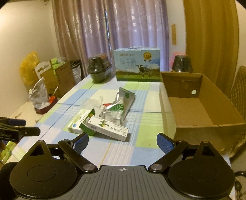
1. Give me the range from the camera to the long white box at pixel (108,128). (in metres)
I'd estimate 0.341 m.
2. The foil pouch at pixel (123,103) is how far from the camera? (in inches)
It's about 18.0 in away.
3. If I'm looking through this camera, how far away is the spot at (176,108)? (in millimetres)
I'd say 452 mm.
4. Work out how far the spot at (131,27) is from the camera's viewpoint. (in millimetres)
Depth: 1301 mm.
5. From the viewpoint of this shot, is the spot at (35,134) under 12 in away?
Yes
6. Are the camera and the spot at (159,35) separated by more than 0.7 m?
Yes
